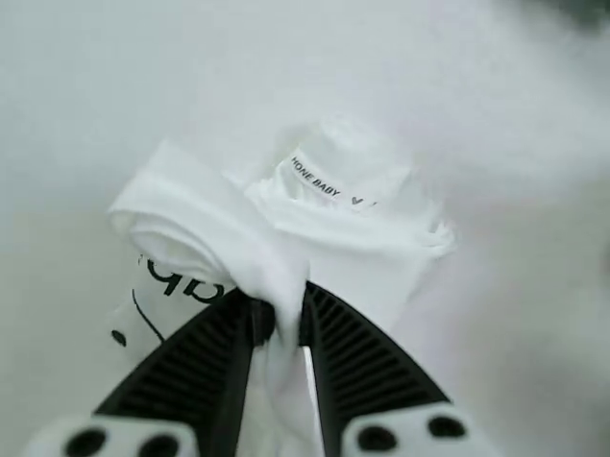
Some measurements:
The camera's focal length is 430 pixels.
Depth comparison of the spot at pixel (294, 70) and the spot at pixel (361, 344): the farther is the spot at pixel (294, 70).
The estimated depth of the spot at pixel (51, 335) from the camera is 11 inches.
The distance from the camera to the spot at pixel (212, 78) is 10 inches.
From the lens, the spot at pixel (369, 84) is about 9 inches away.
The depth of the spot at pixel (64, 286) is 10 inches.
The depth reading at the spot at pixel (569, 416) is 9 inches.
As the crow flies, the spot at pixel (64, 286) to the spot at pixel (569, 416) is 12 inches.
